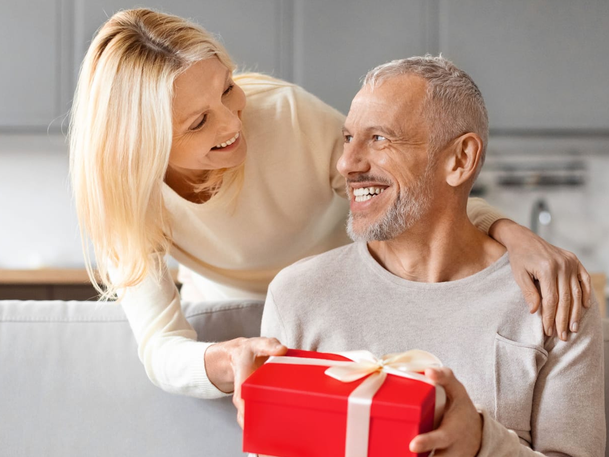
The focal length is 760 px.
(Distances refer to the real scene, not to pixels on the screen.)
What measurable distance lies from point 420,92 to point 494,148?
2.61m

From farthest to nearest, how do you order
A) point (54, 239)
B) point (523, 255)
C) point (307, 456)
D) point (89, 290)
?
point (54, 239) > point (89, 290) > point (523, 255) > point (307, 456)

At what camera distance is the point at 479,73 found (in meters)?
3.80

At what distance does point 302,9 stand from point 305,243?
2.35 m

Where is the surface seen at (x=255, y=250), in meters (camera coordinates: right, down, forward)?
(-0.11, 0.05, 1.70)

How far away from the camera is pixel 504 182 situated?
13.3 ft

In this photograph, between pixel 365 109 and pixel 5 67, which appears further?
pixel 5 67

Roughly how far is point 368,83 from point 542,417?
634 millimetres

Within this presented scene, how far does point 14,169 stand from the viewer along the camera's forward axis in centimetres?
422

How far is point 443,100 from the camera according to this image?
1.31 meters

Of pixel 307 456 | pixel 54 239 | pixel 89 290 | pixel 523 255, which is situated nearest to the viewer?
pixel 307 456

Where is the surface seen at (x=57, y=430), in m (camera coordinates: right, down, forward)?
(-0.46, 0.37, 1.43)

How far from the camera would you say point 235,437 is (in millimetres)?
1406

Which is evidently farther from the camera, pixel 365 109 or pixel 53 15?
pixel 53 15

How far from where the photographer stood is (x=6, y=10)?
3.86 m

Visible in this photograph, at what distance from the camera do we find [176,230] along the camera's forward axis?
165cm

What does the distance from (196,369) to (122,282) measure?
24 centimetres

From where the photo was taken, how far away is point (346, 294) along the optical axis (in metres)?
1.32

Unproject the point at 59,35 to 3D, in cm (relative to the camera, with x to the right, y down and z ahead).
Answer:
(-123, -97, 387)

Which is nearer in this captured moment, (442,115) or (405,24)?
(442,115)

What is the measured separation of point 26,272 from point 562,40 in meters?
2.78

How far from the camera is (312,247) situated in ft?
5.80

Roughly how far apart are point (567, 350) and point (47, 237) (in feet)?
11.6
